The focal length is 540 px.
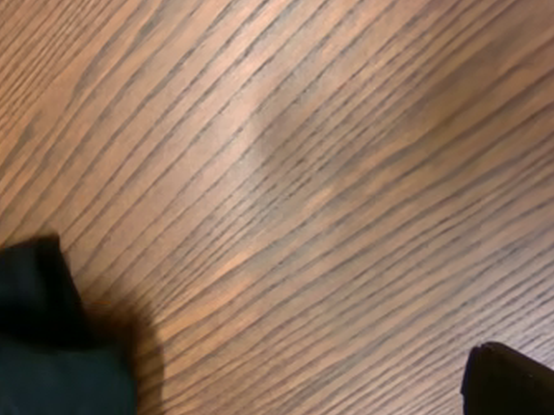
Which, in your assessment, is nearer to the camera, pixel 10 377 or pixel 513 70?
pixel 513 70

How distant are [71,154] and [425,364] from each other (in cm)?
19.9

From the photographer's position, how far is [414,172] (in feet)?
0.794

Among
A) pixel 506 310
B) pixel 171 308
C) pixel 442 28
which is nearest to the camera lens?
pixel 442 28

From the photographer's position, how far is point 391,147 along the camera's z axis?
0.240 meters

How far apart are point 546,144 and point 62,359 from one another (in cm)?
24.5

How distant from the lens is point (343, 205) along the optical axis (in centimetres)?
25.0

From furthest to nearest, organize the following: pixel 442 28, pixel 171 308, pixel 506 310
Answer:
pixel 171 308 > pixel 506 310 > pixel 442 28

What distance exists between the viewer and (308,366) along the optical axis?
0.274 metres

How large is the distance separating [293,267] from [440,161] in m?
0.082

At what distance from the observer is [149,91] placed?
0.248 m

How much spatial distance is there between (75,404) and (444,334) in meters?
0.187

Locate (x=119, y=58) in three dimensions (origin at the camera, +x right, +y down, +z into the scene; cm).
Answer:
(-7.5, -7.1, 24.5)

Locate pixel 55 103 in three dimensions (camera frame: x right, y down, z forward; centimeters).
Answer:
(-11.1, -5.2, 25.6)

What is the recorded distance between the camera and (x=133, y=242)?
0.886 ft

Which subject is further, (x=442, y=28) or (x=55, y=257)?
(x=55, y=257)

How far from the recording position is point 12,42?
0.250 metres

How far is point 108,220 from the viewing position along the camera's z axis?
0.882ft

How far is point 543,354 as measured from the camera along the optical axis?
0.840ft

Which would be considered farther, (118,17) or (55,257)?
(55,257)

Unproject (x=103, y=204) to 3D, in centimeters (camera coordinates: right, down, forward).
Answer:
(-8.9, -0.2, 26.7)

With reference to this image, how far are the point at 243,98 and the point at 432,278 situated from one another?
0.386ft

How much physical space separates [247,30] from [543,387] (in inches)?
7.56
